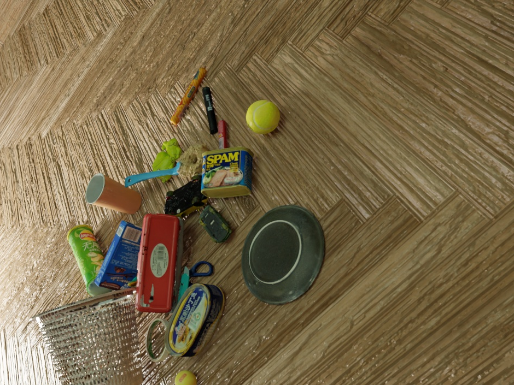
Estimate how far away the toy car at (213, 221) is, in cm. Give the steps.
Edge pixels: (202, 209), (227, 239)
True size parallel to the image plane ~ 7.7 cm
Size in pixels = sqrt((227 - 202)**2 + (239 - 209)**2) = 39 px
Focal length ~ 500 px
Distance from the camera = focal length * true size / size in pixels = 500 * 7.7 / 39 = 98.7 cm
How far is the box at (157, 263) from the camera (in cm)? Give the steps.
Edge pixels: (163, 214), (155, 312)
True size parallel to the image plane ~ 20.6 cm
Size in pixels = sqrt((163 - 155)**2 + (312 - 214)**2) = 98 px
Distance from the camera = focal length * true size / size in pixels = 500 * 20.6 / 98 = 105.1 cm
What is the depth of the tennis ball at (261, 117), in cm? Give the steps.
Edge pixels: (245, 117), (280, 117)
True size parallel to the image plane ~ 6.8 cm
Size in pixels = 280 - 245 = 35 px
Distance from the camera = focal length * true size / size in pixels = 500 * 6.8 / 35 = 97.1 cm
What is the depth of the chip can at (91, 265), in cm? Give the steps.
Edge pixels: (77, 225), (103, 293)
True size parallel to the image plane ~ 18.4 cm
Size in pixels = sqrt((103 - 77)**2 + (293 - 225)**2) = 73 px
Distance from the camera = focal length * true size / size in pixels = 500 * 18.4 / 73 = 126.0 cm
